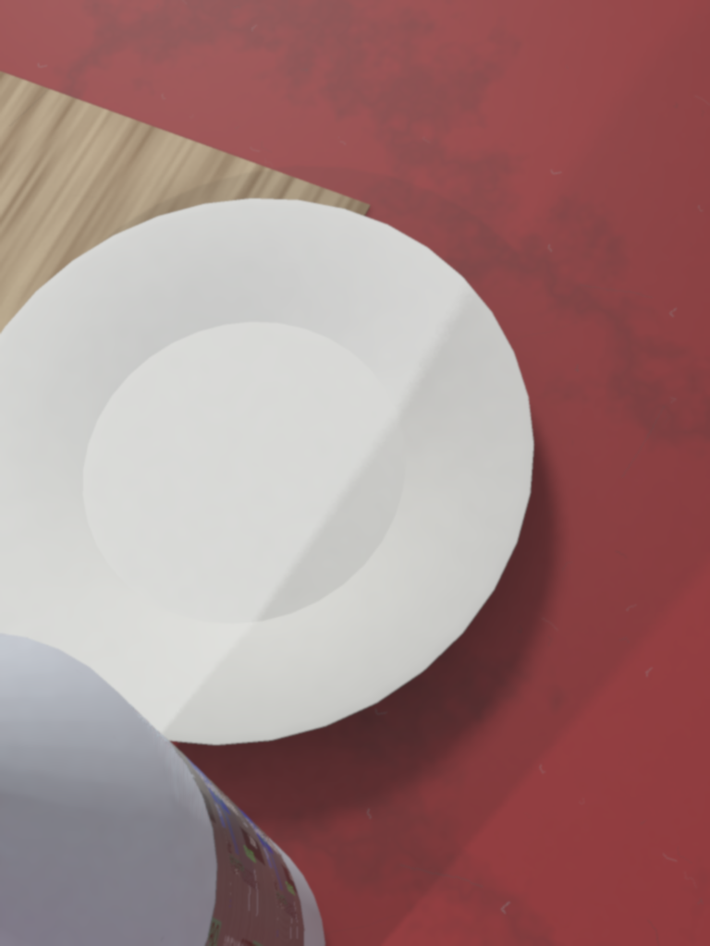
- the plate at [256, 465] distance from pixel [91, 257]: 9.1 cm
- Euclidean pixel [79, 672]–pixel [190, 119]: 31.8 cm
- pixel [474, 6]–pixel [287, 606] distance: 23.1 cm
